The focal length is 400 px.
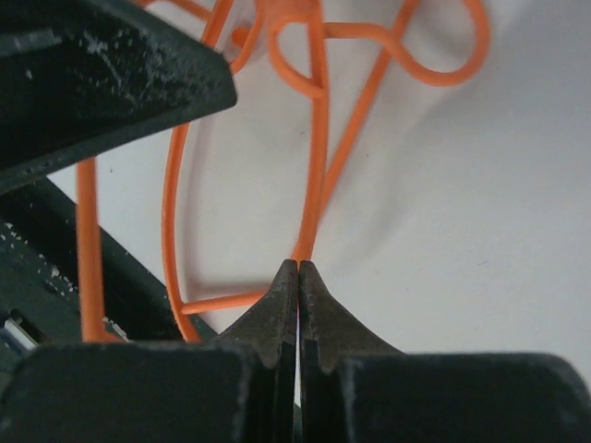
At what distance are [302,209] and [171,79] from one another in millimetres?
138

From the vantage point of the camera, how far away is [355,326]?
8.6 centimetres

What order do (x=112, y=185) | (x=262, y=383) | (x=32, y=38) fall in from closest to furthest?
(x=262, y=383)
(x=32, y=38)
(x=112, y=185)

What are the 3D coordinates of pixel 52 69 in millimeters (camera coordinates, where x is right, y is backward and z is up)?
(-50, -82, 31)

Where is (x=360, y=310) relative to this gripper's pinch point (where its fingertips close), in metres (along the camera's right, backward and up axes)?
(0.035, -0.075, -0.033)

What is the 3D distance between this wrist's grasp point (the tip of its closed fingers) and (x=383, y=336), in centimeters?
10.0

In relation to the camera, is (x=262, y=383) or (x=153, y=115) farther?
(x=153, y=115)

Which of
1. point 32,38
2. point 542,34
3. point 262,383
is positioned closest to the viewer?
point 262,383

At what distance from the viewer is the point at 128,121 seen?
0.301 feet

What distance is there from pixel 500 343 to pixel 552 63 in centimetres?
14.8

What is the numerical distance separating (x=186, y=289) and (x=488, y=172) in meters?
0.183

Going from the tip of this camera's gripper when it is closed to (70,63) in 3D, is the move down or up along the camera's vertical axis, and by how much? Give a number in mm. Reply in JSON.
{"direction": "up", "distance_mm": 50}

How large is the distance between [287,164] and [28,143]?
150mm

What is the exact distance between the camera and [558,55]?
196 millimetres

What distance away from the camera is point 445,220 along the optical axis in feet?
0.695

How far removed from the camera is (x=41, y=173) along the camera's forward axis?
8.5 cm

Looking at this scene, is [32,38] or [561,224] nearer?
[32,38]

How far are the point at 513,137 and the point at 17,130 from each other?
8.27 inches

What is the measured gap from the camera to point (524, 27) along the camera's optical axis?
0.198 m

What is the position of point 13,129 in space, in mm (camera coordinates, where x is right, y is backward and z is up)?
(-58, -82, 19)

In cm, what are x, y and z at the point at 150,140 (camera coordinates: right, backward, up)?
(-8.6, -23.8, 4.8)

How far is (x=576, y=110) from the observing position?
0.644 ft

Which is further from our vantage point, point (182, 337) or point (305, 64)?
point (182, 337)

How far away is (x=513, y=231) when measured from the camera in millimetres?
206

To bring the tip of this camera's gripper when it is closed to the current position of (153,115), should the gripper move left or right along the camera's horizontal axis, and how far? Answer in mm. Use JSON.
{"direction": "left", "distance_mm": 35}

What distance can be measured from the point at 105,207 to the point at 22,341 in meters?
0.106

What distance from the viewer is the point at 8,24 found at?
0.076 m
